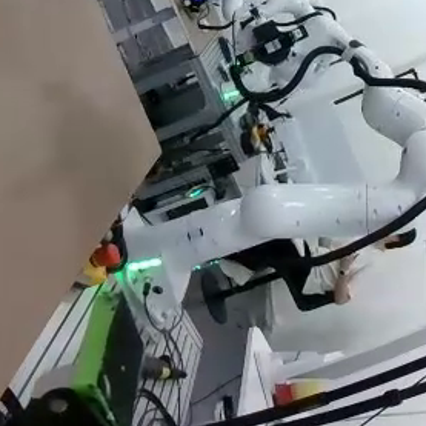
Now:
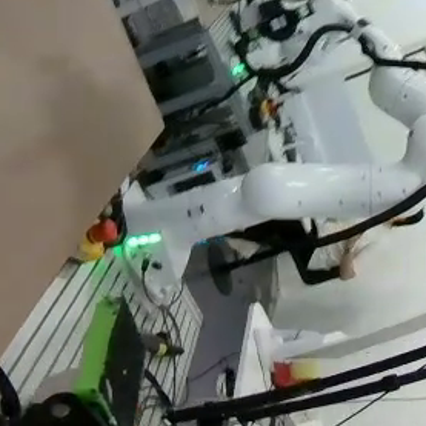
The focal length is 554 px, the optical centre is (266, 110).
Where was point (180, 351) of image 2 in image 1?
[183, 374]
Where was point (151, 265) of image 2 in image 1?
[152, 289]
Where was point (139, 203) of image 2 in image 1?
[138, 228]
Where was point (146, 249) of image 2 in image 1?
[147, 274]
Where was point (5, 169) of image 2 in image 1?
[13, 192]
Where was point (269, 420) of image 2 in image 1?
out of view
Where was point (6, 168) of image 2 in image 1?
[15, 190]
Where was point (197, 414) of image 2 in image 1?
out of view
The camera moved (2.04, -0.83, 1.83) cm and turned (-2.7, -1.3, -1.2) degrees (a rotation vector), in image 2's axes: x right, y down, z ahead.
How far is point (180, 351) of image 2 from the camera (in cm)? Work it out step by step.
Same point in image 1: (183, 374)
Lens distortion: too large to triangulate
Estimated depth ≈ 119.4 cm
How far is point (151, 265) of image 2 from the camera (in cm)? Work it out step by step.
Same point in image 1: (152, 289)
Lens distortion: too large to triangulate
Estimated depth ≈ 115.6 cm
